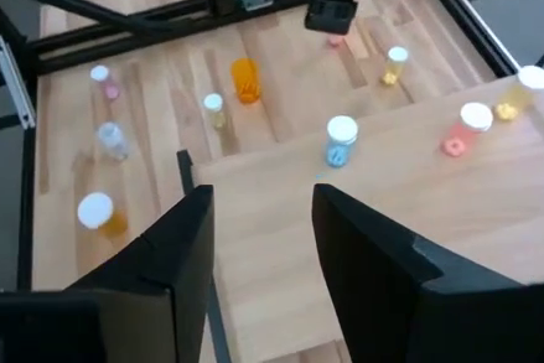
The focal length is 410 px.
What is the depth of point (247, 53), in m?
0.694
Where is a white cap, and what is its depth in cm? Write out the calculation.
Pixel: (94, 208)
Opposite edges: (82, 223), (108, 197)
Size in the image = √((108 − 82)² + (223 − 197)²) = 37 px
Real size ≈ 4.5 cm
Depth = focal length × real size / size in the image = 410 × 4.5 / 37 = 49.9 cm
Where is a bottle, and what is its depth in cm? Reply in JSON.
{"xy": [342, 126], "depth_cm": 36.4}
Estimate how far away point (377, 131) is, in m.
0.425
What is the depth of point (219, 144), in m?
0.611
